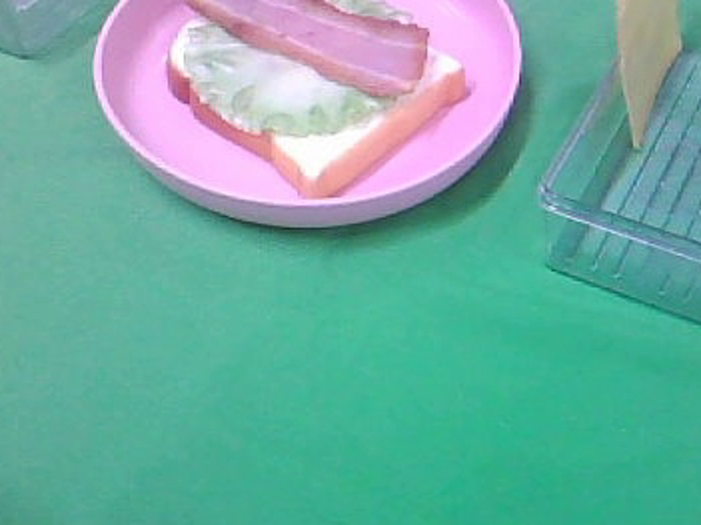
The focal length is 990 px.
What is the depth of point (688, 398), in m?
0.414
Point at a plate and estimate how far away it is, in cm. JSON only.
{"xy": [454, 0], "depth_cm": 53.2}
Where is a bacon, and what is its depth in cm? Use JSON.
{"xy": [368, 52], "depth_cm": 48.1}
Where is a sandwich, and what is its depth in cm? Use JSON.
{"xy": [316, 76], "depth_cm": 48.0}
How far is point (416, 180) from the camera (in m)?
0.442
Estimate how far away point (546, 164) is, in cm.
48.9
